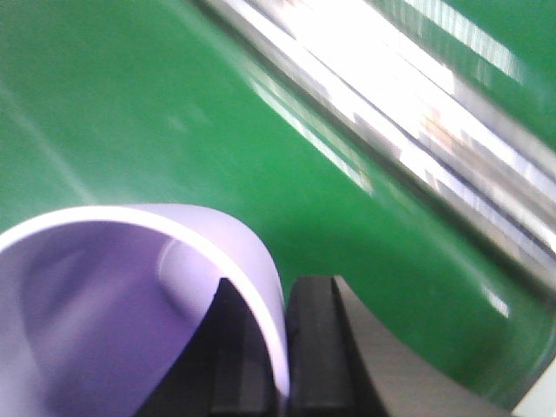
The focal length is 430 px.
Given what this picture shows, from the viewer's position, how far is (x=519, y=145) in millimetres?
271

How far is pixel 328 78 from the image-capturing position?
0.282 m

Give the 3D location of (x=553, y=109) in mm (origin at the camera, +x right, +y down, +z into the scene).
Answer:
(175, -53, 274)

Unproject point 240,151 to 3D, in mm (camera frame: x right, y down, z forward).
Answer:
(-24, -26, 271)

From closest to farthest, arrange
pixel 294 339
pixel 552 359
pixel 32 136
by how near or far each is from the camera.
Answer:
pixel 294 339 < pixel 552 359 < pixel 32 136

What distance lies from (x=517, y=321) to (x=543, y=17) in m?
0.197

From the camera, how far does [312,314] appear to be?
0.097 metres

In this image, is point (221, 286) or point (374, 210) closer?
point (221, 286)

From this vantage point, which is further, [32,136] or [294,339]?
[32,136]

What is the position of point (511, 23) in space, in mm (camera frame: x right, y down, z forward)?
(154, -112, 285)

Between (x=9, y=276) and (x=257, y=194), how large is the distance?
0.571ft

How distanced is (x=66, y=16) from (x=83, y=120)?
76 mm

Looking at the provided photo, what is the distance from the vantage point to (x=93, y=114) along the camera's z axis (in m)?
0.277

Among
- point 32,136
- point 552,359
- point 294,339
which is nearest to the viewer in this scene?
point 294,339

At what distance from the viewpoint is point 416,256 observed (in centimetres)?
25.7

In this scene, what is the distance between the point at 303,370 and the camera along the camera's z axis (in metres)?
0.079

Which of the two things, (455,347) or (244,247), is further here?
(455,347)

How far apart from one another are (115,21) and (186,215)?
24.2 centimetres

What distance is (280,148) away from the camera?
27.2 cm

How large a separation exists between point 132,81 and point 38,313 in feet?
0.655

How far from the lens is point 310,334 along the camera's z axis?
3.54 inches

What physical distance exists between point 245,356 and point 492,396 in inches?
8.70

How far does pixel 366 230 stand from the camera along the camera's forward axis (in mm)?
261
